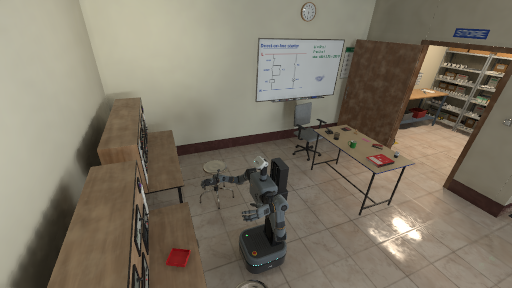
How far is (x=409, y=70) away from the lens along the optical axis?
400.8cm

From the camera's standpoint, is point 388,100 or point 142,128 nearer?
point 142,128

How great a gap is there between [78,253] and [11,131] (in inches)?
29.35

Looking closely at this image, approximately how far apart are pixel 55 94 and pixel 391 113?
16.277 ft

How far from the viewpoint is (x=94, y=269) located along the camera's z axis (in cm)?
104.2

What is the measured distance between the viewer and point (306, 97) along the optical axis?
486.4 cm

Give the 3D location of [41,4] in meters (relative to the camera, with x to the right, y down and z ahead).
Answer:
(-1.694, -1.102, 1.805)

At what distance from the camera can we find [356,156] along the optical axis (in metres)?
3.087

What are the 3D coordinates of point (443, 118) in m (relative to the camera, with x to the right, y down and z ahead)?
(5.156, -0.701, 6.285)

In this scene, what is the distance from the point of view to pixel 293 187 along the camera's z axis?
3677 mm

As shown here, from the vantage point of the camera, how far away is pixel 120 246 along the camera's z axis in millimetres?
1150

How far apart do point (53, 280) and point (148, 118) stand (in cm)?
315.9

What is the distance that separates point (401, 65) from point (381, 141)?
149.7 cm

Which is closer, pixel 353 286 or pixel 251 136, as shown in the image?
pixel 353 286

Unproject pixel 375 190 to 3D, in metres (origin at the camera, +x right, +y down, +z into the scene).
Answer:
(1.934, 0.753, 3.699)

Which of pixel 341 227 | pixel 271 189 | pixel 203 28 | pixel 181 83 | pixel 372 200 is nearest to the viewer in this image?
pixel 271 189

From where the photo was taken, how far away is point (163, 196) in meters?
3.366

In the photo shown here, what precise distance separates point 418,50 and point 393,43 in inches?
16.69

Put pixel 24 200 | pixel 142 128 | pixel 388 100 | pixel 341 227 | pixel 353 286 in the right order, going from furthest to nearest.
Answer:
pixel 388 100
pixel 341 227
pixel 142 128
pixel 353 286
pixel 24 200

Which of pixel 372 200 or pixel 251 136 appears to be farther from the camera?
pixel 251 136

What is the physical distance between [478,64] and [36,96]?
821.9 cm

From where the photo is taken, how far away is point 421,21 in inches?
149.19

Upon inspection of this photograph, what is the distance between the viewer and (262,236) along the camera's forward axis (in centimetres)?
252.0
